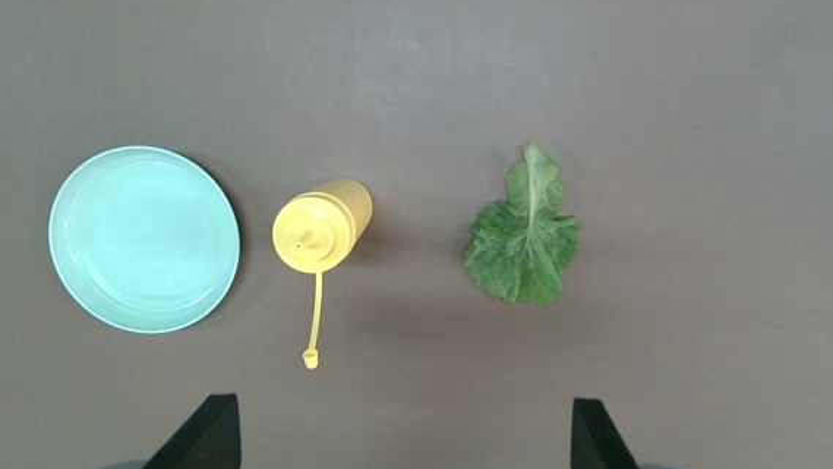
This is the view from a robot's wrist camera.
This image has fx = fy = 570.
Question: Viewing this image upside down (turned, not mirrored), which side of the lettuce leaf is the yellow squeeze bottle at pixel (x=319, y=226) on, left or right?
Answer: Right.

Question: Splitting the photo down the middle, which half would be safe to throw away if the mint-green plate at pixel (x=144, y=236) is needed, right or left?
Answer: Right.

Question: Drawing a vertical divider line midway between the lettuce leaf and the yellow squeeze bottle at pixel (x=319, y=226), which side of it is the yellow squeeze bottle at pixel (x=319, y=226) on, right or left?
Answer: Left.

